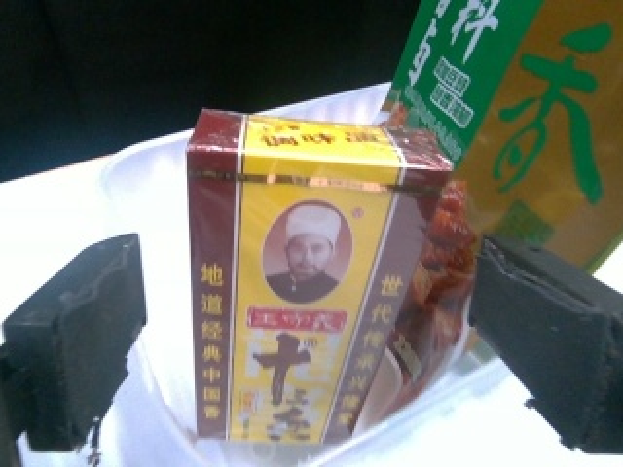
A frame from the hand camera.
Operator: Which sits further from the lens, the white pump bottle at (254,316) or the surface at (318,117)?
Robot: White pump bottle not visible.
Operator: Range to the yellow spice box at (312,283) in metres?
Robot: 0.114
